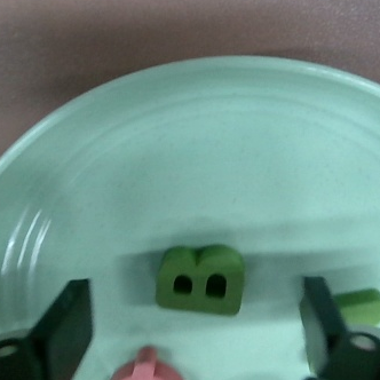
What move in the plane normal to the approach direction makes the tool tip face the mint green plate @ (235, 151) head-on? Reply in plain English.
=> Needs 0.014 m right and 0.054 m up to point at the mint green plate @ (235, 151).
